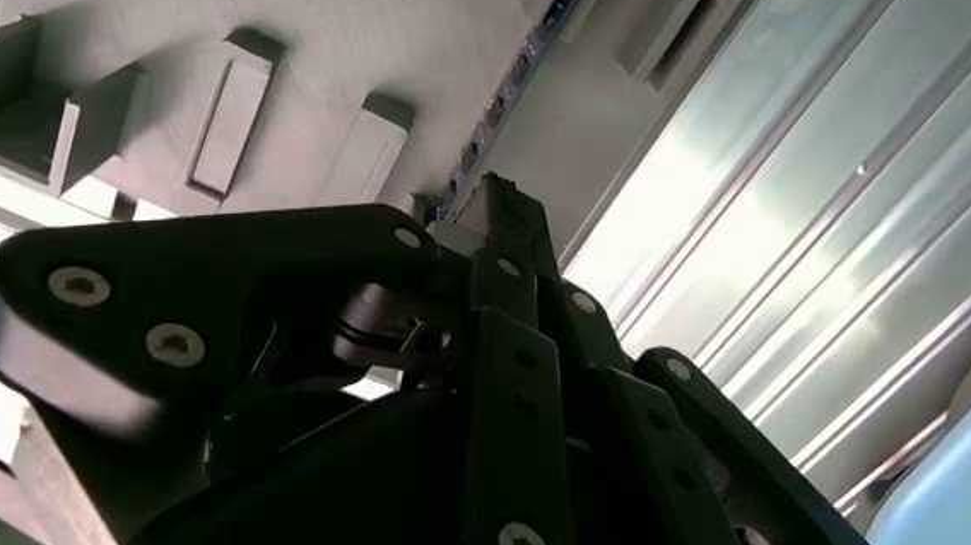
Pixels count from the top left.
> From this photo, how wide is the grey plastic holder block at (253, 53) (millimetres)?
16 mm.
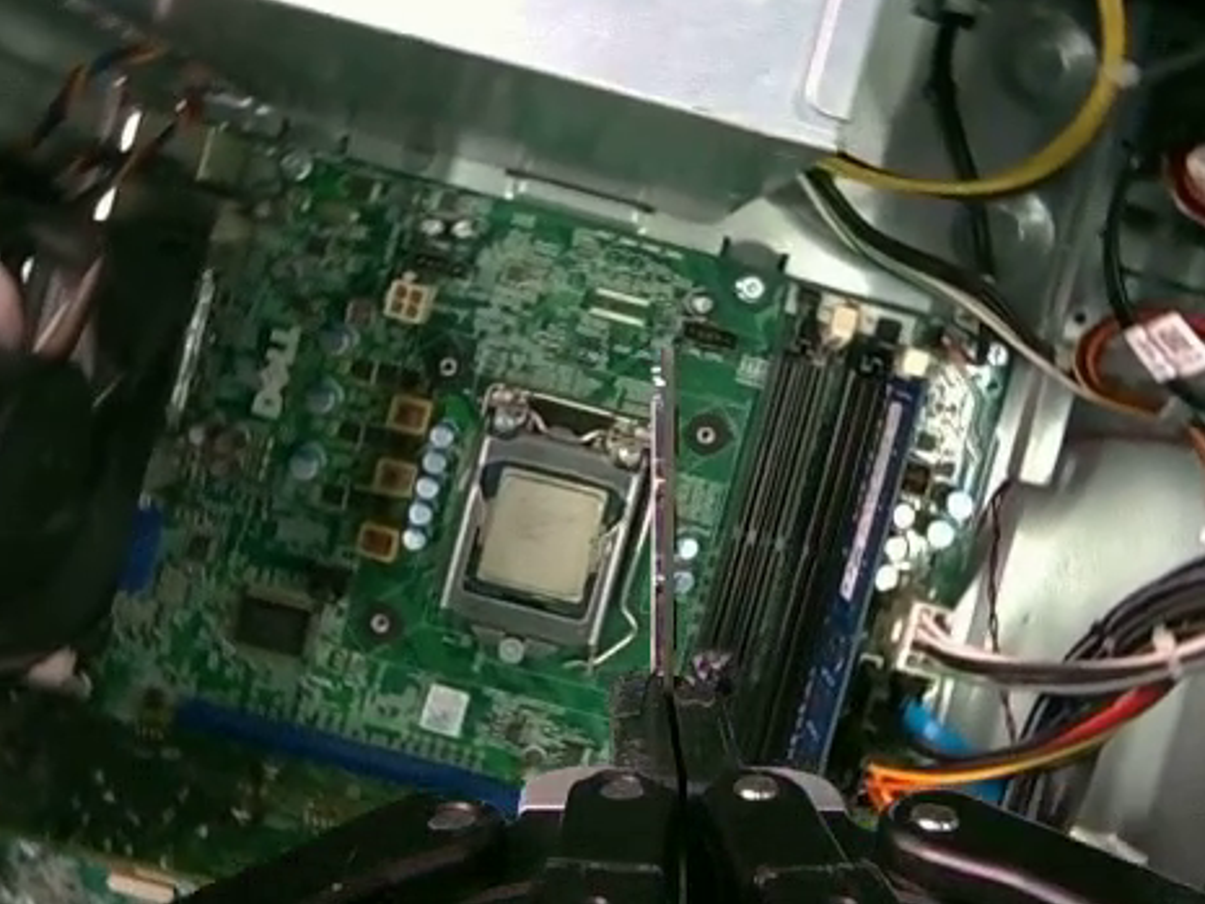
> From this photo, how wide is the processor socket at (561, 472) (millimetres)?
47 mm.
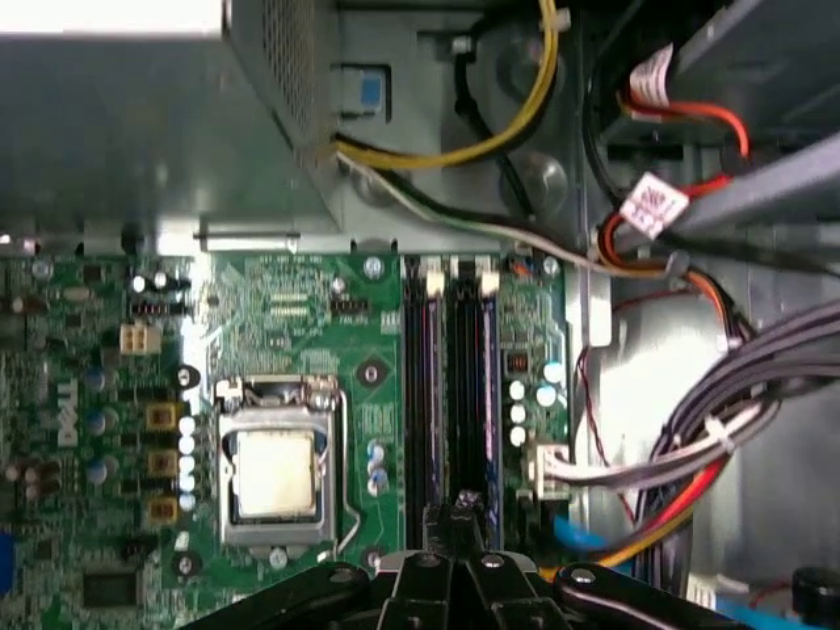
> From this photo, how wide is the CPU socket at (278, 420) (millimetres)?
45 mm.
